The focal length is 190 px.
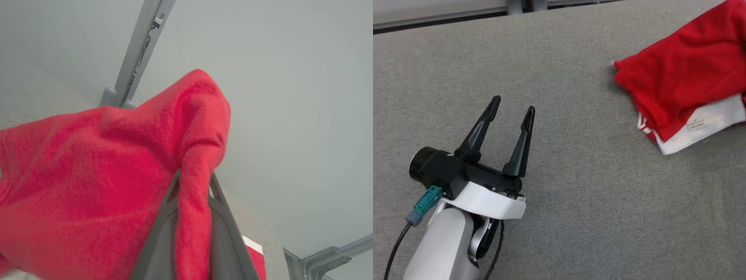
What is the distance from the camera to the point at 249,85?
0.523 m

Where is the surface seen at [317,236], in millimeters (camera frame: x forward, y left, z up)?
(708, -517, -378)

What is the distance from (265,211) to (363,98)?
47.3 centimetres

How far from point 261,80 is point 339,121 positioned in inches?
9.49

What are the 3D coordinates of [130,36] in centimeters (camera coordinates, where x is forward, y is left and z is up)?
(53.9, 15.0, 27.8)

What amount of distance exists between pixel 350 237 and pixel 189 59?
2.833 ft

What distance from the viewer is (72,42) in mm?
580

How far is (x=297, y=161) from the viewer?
0.588 meters

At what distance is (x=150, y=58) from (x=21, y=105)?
36.8cm

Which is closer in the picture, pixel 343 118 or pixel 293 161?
pixel 343 118

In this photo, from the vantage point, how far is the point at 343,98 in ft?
1.580

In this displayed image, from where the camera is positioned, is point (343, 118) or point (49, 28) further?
point (49, 28)

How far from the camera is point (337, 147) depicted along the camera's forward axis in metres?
0.539

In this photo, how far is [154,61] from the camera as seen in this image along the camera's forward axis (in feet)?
1.816

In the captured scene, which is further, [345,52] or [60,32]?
[60,32]

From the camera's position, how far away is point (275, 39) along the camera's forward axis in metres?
0.464

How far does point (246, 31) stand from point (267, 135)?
0.931ft

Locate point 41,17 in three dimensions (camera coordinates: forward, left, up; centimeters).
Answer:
(56.5, 41.2, 34.9)

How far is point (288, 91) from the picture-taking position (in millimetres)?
507

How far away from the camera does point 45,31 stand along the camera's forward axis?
0.582 m

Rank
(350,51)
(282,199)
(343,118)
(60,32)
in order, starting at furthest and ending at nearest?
1. (282,199)
2. (60,32)
3. (343,118)
4. (350,51)

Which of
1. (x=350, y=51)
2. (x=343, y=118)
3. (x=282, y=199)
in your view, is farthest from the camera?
(x=282, y=199)

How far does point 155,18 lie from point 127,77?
0.593ft
